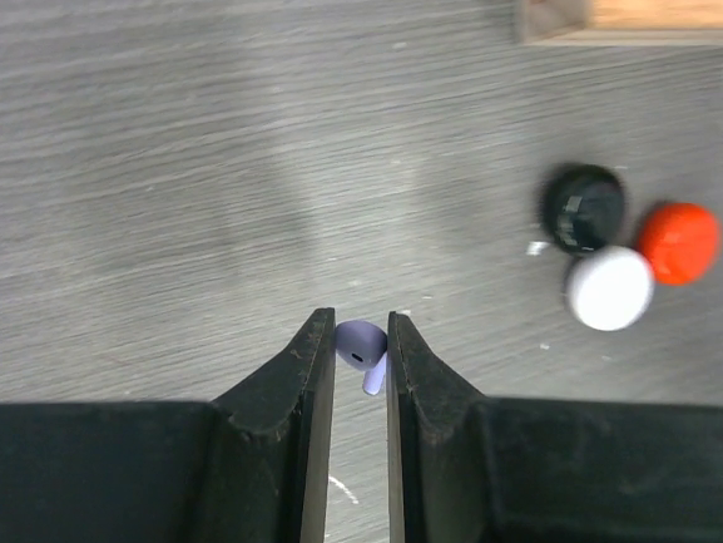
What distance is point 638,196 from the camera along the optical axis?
0.931ft

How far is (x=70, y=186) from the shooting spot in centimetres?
20.0

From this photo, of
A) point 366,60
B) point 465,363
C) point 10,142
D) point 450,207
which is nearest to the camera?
point 10,142

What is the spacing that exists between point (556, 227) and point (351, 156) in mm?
114

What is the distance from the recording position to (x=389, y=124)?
0.759 ft

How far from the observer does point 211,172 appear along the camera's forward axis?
0.214m

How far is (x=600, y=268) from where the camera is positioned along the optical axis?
26.7 cm

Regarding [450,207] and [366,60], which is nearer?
[366,60]

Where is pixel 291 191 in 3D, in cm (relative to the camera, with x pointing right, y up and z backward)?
(-3.2, 3.7, -22.7)

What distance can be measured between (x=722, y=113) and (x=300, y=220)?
25.8cm

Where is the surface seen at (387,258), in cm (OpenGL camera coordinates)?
(1.3, 0.6, -24.9)

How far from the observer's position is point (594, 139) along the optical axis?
266 mm

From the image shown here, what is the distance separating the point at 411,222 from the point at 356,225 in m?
0.029

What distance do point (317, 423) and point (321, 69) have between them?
6.84 inches

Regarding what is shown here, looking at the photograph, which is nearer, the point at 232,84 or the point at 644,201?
the point at 232,84

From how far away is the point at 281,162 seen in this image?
0.222 meters

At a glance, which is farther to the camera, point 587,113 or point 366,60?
point 587,113

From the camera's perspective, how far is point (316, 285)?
0.794ft

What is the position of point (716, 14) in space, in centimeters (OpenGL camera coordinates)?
(15.2, 11.0, -20.6)

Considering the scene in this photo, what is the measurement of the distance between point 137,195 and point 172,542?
202 mm

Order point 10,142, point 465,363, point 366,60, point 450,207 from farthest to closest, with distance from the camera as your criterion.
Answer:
1. point 465,363
2. point 450,207
3. point 366,60
4. point 10,142

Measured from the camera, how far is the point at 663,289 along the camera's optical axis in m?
0.309

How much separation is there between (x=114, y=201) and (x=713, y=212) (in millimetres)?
340
